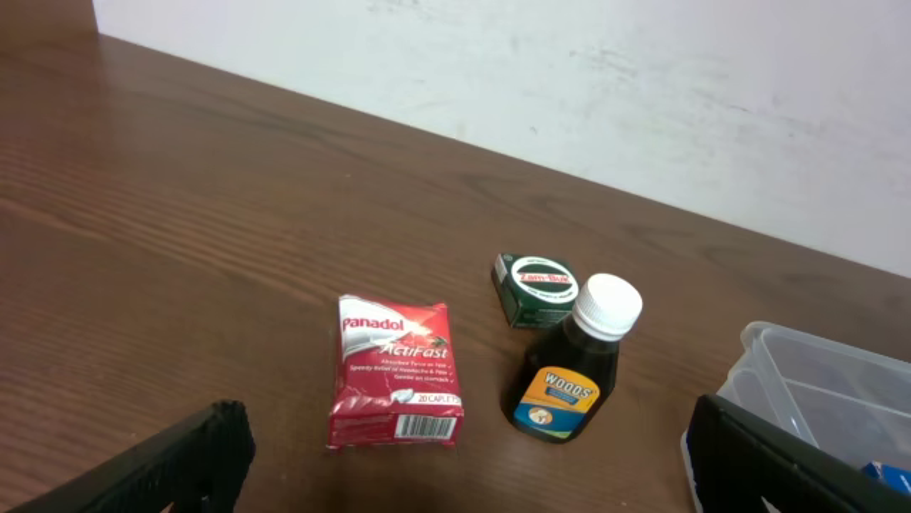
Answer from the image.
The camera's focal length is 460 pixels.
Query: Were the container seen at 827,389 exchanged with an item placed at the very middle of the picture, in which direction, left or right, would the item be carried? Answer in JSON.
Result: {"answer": "right"}
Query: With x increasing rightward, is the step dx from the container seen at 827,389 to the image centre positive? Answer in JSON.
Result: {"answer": "no"}
